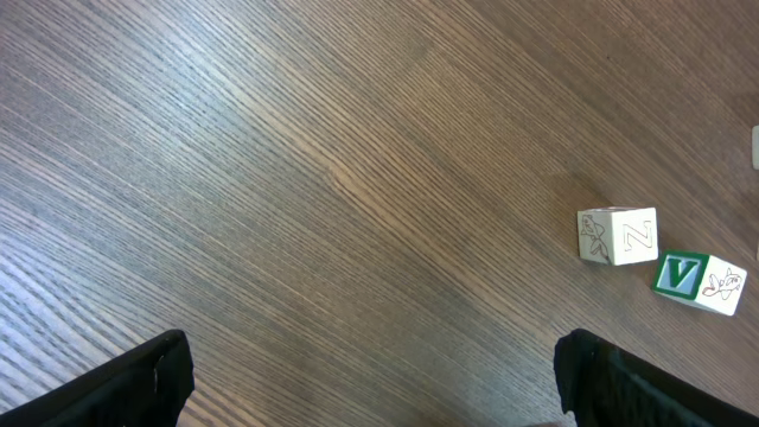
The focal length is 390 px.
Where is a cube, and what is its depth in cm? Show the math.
Position in the image: (700, 280)
Endpoints: (693, 305), (707, 255)
Apparent size = sqrt((707 - 693)**2 + (305 - 255)**2) = 52 px
Actual size ~ 3.1 cm
Depth = focal length * actual size / apparent size = 390 * 3.1 / 52 = 23.2 cm
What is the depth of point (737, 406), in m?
0.271
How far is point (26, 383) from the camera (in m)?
0.184
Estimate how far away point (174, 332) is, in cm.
9.0
